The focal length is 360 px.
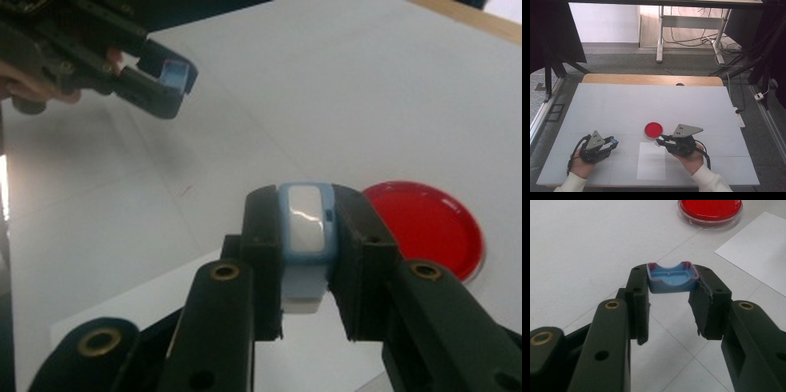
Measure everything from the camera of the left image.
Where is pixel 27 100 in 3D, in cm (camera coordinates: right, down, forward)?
(-17.8, -7.3, 27.4)

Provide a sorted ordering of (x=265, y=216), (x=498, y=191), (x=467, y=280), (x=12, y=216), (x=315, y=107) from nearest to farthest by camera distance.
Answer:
(x=265, y=216)
(x=467, y=280)
(x=498, y=191)
(x=12, y=216)
(x=315, y=107)

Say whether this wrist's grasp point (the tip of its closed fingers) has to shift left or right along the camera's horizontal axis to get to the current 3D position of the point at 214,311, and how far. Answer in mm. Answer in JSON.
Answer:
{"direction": "left", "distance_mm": 20}

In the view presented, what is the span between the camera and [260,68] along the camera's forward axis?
1.211 feet

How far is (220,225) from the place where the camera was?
23.3 cm

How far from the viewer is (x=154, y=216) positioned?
0.244 metres

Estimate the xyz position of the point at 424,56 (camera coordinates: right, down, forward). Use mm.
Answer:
(171, -145, 361)

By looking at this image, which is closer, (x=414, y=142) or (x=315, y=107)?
(x=414, y=142)

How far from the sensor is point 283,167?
26.6 cm

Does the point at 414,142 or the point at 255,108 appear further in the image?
the point at 255,108

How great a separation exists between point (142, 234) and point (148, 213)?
0.059 feet

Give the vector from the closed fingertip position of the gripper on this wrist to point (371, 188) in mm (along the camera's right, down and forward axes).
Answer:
(59, -11, 114)

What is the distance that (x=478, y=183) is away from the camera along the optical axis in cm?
23.9

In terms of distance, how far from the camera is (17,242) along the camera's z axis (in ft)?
0.780

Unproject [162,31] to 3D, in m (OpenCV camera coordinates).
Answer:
(-0.124, -0.207, 0.449)

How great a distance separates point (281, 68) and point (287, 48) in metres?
0.043

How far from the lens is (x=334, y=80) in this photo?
343 mm

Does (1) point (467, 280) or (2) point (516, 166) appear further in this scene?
(2) point (516, 166)

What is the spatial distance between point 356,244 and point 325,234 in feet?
0.043

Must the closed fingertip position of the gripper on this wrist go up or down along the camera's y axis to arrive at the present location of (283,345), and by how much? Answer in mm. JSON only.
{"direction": "down", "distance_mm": 69}

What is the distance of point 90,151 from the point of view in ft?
0.975

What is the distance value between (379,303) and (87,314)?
0.179 metres

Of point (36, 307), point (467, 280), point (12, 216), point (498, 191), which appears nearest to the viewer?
point (467, 280)

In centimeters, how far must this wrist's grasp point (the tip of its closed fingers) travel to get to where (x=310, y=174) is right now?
15.1

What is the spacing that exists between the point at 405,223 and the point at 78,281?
19.7 cm

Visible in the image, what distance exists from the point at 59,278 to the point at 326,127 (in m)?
0.220

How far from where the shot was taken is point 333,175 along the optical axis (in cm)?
25.6
